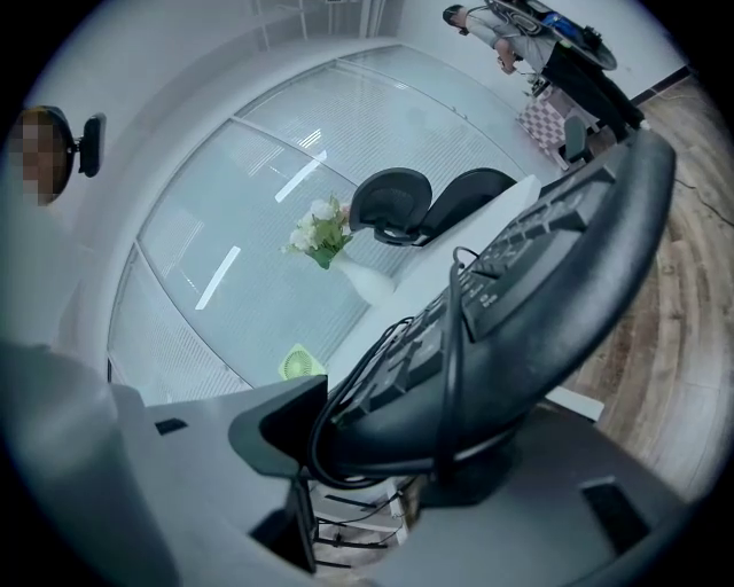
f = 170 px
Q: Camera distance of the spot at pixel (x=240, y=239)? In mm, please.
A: 658
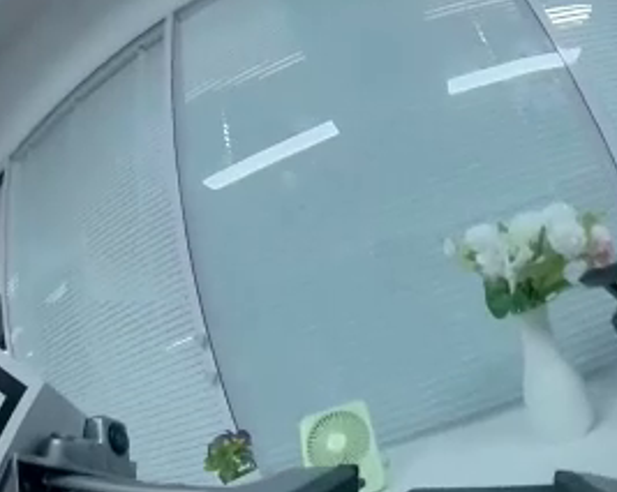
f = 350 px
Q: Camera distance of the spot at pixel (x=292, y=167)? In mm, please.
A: 863
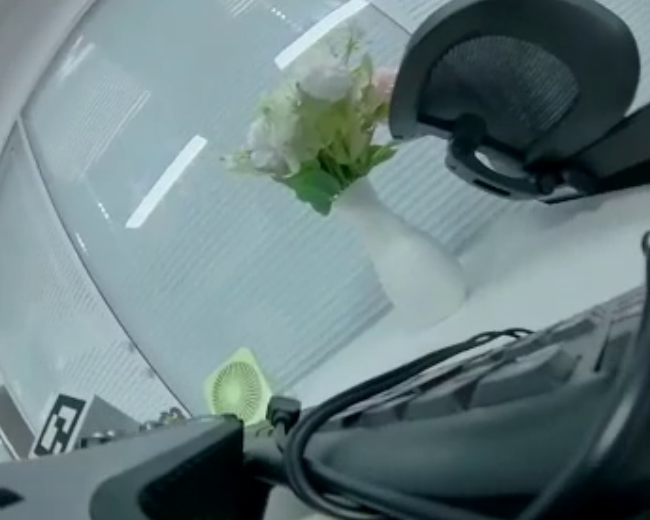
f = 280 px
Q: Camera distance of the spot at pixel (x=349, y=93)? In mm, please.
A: 251
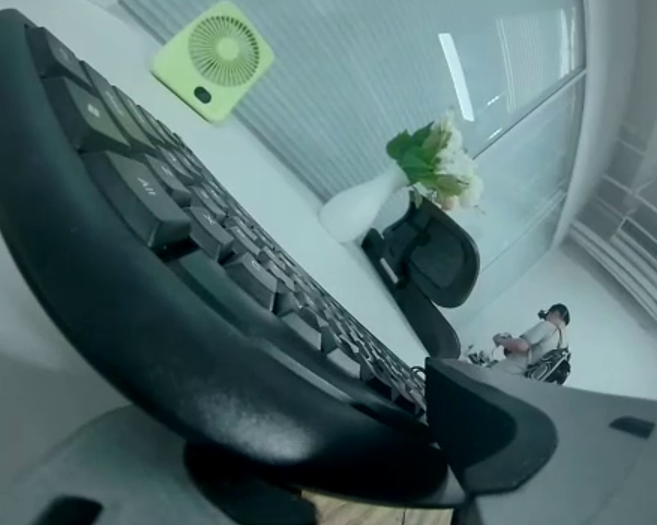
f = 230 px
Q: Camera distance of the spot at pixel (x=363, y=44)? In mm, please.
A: 399
